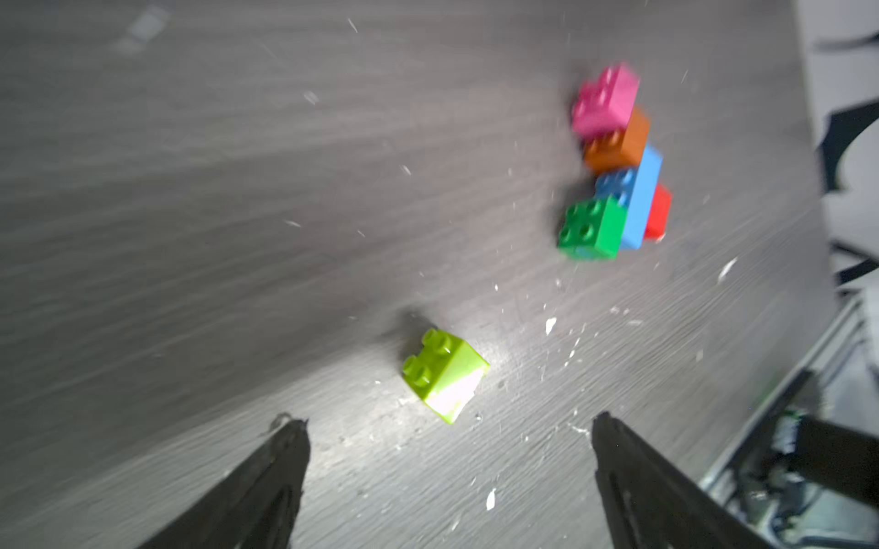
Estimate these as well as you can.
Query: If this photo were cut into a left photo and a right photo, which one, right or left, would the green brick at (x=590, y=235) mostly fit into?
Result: right
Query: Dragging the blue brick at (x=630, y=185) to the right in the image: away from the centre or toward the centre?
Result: away from the centre
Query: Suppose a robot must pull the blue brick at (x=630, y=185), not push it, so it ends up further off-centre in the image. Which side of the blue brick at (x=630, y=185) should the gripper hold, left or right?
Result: right
